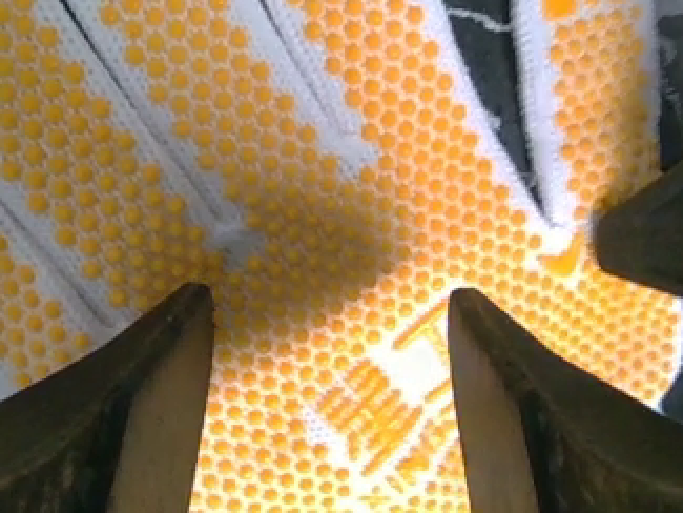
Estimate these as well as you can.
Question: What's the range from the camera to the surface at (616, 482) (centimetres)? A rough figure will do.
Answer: 6

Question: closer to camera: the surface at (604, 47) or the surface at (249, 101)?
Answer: surface at (249, 101)

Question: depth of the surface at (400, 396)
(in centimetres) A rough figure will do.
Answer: 18

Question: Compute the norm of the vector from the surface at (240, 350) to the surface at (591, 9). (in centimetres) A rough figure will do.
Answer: 10

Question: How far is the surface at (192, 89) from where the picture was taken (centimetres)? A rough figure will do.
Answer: 14

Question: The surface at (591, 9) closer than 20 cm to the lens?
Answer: yes

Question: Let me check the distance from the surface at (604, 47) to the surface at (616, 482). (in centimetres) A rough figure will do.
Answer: 13

